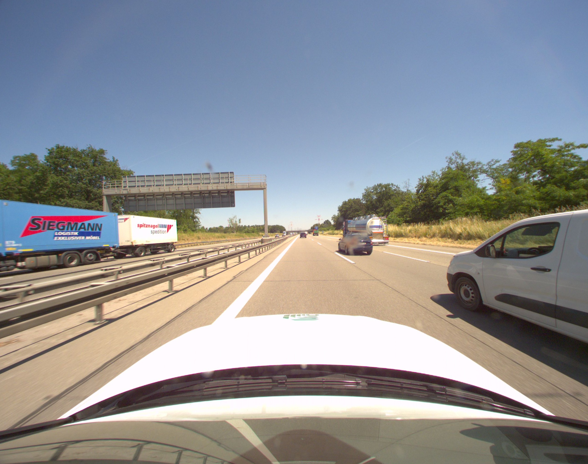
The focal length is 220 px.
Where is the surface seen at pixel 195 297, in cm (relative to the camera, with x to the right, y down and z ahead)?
(-243, 157, 524)

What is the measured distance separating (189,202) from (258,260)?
2048 centimetres

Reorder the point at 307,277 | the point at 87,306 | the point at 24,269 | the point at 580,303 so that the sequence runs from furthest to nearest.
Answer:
the point at 24,269 > the point at 307,277 > the point at 87,306 > the point at 580,303

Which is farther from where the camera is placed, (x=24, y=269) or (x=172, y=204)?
(x=172, y=204)

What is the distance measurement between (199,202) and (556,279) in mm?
30519

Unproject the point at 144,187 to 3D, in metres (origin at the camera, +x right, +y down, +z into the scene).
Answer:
(-18.90, -5.29, 27.03)

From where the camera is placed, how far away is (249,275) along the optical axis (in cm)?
789

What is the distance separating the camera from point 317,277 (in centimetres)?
746

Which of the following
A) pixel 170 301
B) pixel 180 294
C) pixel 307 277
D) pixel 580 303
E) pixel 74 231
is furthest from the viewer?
pixel 74 231

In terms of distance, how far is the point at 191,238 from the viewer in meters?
51.0

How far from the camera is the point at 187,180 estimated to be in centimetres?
2683

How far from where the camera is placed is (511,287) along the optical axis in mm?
3391

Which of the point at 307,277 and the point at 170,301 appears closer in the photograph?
the point at 170,301

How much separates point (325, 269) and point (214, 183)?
23834 mm

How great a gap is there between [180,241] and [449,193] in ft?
139

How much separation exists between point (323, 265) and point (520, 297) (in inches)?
289

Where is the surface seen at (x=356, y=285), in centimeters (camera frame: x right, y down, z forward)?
(167, 154, 631)

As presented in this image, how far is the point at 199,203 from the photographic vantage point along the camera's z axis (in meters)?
28.3

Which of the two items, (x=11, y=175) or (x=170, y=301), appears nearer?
(x=170, y=301)

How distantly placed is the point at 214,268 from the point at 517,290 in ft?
31.3

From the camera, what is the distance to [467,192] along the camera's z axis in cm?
3217

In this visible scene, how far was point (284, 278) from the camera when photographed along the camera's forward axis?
7.44 meters

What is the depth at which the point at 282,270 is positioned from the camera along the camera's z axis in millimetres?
8976
